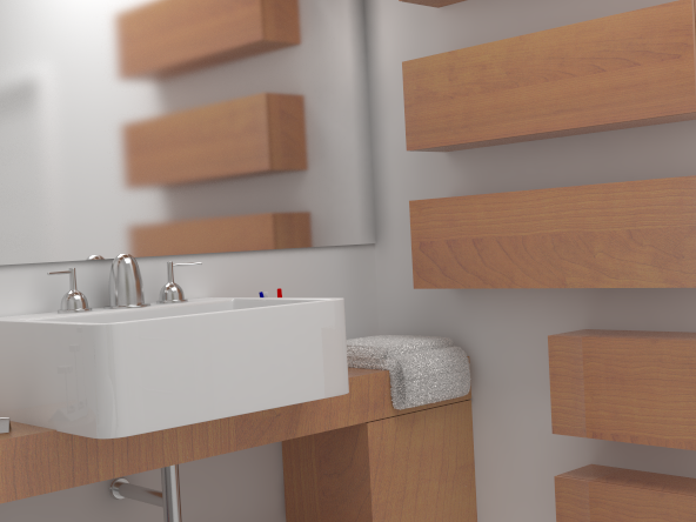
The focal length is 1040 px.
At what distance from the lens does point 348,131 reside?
10.3ft

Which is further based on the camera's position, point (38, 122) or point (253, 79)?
point (253, 79)

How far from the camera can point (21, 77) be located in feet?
7.96

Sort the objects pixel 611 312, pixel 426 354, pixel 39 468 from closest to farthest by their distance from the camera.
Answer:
pixel 39 468
pixel 611 312
pixel 426 354

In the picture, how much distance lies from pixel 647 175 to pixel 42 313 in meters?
1.48

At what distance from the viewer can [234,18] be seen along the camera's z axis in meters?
2.86

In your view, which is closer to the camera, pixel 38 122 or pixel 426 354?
pixel 38 122

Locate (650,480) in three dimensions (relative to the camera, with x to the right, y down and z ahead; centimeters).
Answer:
(72, 52, 248)

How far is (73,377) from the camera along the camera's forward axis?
2023 mm

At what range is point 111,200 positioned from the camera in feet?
8.47

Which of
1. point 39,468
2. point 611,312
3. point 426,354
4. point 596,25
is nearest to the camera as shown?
point 39,468

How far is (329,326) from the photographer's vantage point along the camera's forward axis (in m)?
2.35

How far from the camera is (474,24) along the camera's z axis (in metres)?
2.89

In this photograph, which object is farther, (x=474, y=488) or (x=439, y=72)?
(x=474, y=488)

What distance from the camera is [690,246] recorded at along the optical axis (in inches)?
89.8

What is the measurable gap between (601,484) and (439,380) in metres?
0.54

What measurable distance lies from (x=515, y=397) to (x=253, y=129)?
103 centimetres

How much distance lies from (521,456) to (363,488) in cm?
46

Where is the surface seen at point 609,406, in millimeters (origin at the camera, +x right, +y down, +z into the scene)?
(617, 343, 2452)

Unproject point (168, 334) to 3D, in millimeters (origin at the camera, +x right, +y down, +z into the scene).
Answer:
(-353, 145, 2049)

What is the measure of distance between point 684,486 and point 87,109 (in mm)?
1676

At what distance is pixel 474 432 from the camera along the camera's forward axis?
297cm

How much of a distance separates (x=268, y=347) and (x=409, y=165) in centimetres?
105
